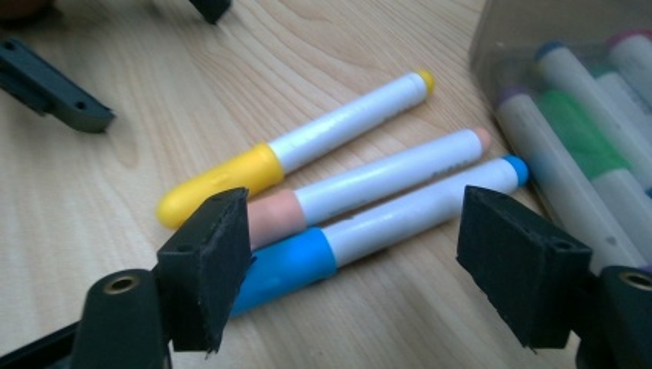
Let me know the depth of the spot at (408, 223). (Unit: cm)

12 cm

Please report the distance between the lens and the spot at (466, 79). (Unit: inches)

7 in

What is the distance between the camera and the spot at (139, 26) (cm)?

19 cm

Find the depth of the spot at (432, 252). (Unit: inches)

5 in

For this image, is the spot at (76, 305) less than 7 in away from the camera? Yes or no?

Yes

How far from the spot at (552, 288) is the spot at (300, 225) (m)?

0.07 m

